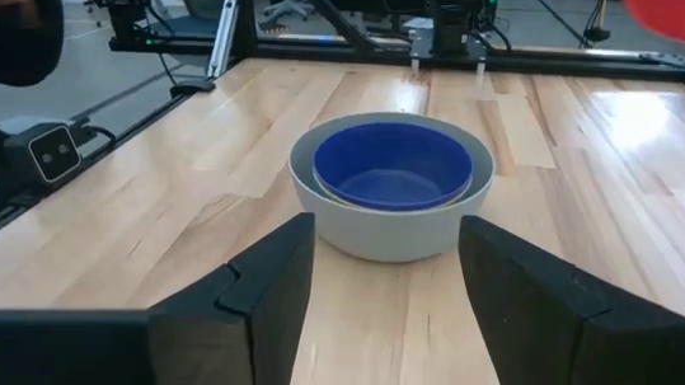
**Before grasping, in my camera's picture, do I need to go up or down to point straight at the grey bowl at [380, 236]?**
Down, in the camera frame.

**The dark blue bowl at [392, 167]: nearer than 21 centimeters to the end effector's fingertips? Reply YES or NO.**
NO

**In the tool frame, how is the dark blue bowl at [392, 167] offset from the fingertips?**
It's 2.3 centimeters right, 8.6 centimeters down and 25.8 centimeters forward in the gripper's frame.

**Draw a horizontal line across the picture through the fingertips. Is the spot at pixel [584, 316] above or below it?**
The spot at pixel [584, 316] appears below the fingertips in the picture.

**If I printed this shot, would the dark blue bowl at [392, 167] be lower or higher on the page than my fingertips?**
In the shot, the dark blue bowl at [392, 167] appears higher than the fingertips.

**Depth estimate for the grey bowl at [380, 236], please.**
27.6 centimeters from the camera.

